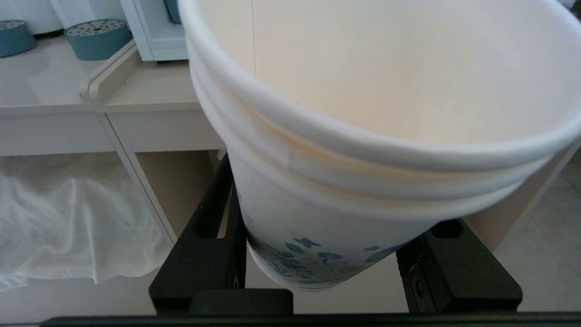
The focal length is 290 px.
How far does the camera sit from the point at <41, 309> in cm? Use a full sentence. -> The scene depth at the point at <41, 309> is 97.8 cm.
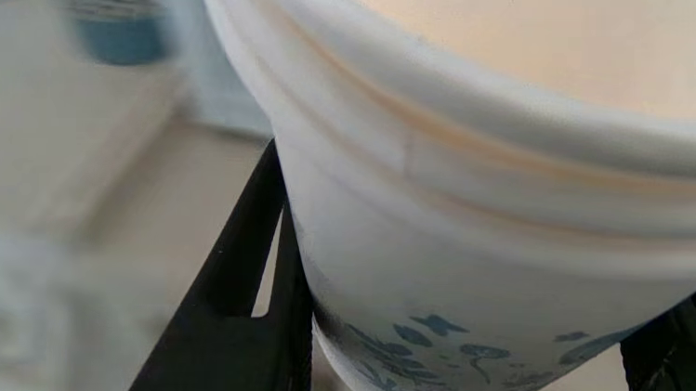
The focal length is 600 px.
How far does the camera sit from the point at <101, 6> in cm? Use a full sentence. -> The scene depth at the point at <101, 6> is 55.4 cm.
